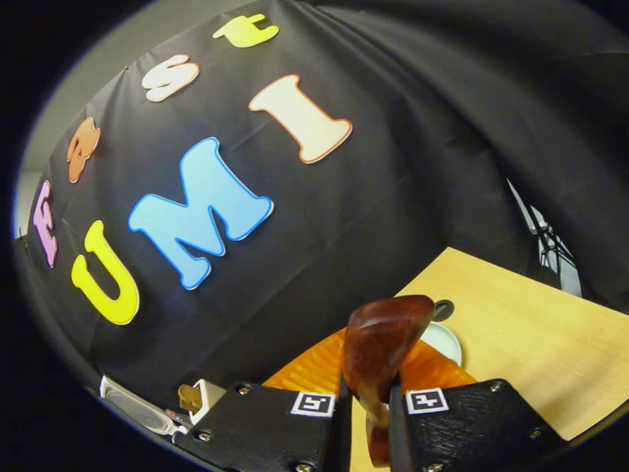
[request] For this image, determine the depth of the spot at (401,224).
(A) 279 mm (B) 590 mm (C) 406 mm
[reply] (B) 590 mm
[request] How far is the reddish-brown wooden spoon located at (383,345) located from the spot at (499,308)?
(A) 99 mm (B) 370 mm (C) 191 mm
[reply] (B) 370 mm
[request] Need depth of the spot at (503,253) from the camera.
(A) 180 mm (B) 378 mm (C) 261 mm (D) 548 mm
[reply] (D) 548 mm
